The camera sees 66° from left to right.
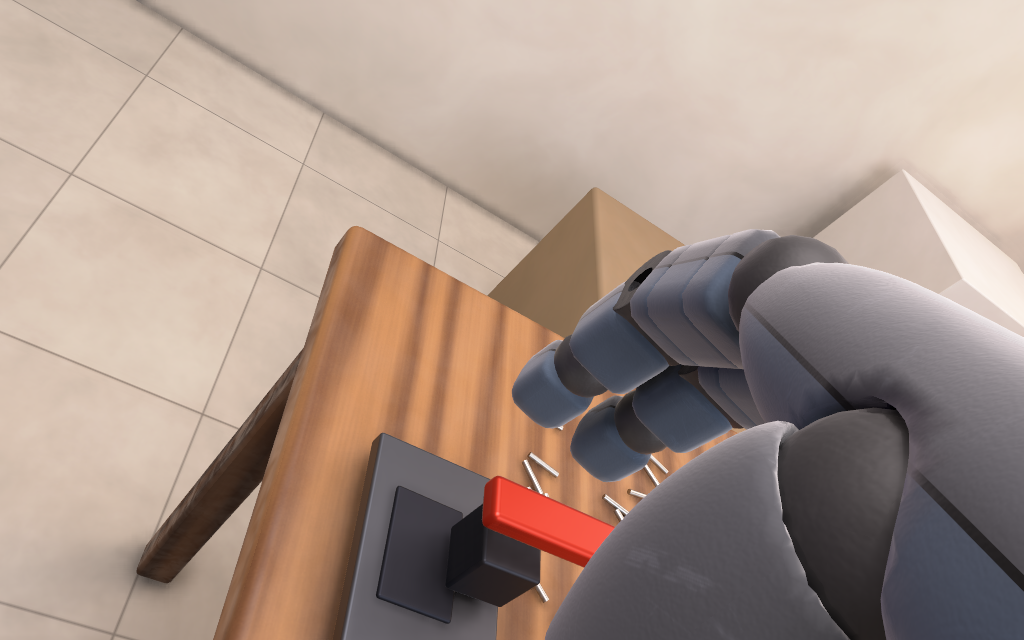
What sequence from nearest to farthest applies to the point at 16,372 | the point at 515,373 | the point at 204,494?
the point at 515,373, the point at 204,494, the point at 16,372

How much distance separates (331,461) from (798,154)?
192.4 centimetres

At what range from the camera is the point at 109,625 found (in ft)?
3.72

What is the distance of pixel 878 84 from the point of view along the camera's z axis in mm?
2044

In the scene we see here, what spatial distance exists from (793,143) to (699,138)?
0.26 meters

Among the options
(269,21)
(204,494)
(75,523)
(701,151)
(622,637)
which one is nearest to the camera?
(622,637)

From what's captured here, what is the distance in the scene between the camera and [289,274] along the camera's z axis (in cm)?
174.0

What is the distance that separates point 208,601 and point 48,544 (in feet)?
0.81

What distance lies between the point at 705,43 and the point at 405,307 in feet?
4.95

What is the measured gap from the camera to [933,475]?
0.199 feet

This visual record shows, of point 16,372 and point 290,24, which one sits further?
point 290,24

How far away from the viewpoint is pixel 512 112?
214.1cm

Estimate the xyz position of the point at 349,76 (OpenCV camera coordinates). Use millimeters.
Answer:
(-429, -643, 2085)

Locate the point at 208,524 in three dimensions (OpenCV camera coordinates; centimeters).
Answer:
(-41.5, 27.9, 107.9)

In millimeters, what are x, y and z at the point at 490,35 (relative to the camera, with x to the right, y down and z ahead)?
(-54, -718, 1991)

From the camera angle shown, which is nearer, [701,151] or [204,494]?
[204,494]

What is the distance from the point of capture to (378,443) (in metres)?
0.62

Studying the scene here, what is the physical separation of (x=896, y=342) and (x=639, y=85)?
6.920 feet

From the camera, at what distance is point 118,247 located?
1514 mm

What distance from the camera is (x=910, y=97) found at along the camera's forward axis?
81.36 inches

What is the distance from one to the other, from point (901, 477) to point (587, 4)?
2.03 meters

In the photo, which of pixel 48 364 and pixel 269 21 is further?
pixel 269 21

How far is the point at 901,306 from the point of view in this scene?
83 millimetres
